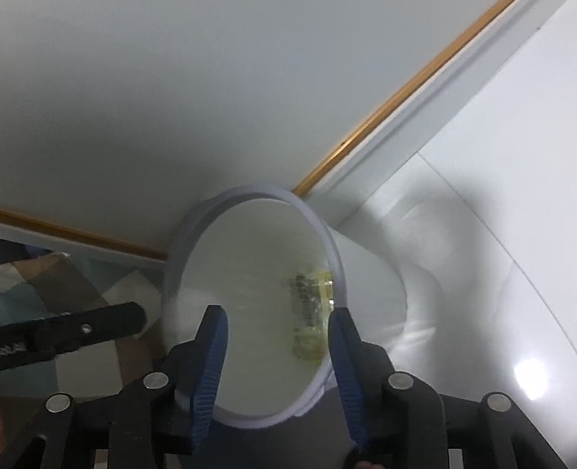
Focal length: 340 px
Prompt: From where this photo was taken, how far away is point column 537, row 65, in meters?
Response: ~0.324 meters

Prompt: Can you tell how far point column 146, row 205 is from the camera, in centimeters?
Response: ~27.5 centimeters

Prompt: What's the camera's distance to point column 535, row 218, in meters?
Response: ~0.315 meters

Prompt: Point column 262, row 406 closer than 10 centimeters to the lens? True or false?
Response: false

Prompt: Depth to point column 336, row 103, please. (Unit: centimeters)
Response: ~28.7 centimeters

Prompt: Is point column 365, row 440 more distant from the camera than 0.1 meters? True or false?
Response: false

